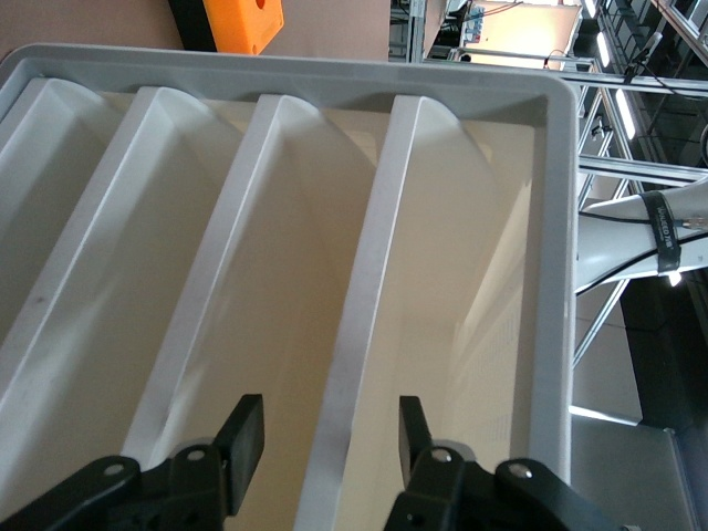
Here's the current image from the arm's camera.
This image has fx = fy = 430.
Distance from camera to pixel x=404, y=211: does it exceed 430 millimetres? (yes/no) Answer: No
Seen from the camera, which is farther off, pixel x=341, y=33 or pixel x=204, y=276? Answer: Pixel x=341, y=33
Guess how far pixel x=409, y=87 is from the lens. Answer: 196 millimetres
Quick one: depth of pixel x=261, y=159? Answer: 193 millimetres
Roughly how far is pixel x=341, y=33 from pixel x=404, y=211 in the actual scene? Answer: 623 millimetres
Please report the distance between the lens and pixel x=688, y=197. Answer: 483 millimetres
